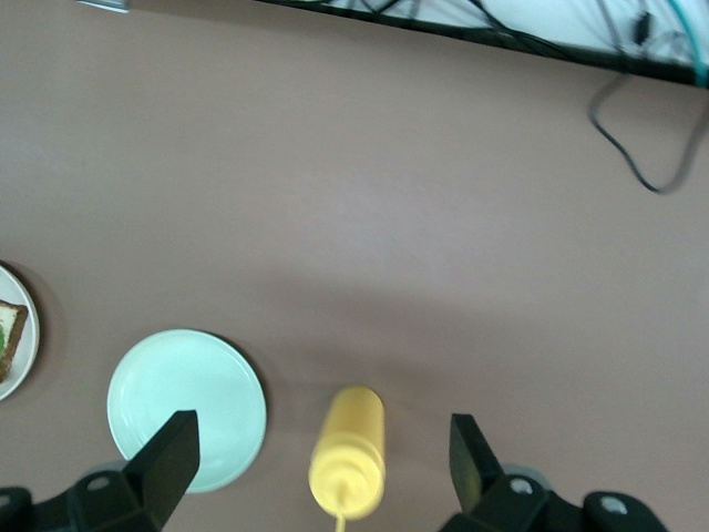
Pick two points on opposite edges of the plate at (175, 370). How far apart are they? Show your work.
Actual size ≈ 20.0 cm
Edges: (117, 369), (260, 446)
Apparent size = √((260 - 117)² + (446 - 369)²) = 162 px
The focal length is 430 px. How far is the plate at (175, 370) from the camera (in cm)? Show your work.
Distance = focal length · actual size / apparent size = 430 · 20.0 / 162 = 53.1 cm
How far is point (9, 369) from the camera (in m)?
0.545
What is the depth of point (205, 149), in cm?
52.7
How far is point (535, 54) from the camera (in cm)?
49.7
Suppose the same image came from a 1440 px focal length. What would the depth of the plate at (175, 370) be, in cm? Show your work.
Distance = focal length · actual size / apparent size = 1440 · 20.0 / 162 = 177.8 cm
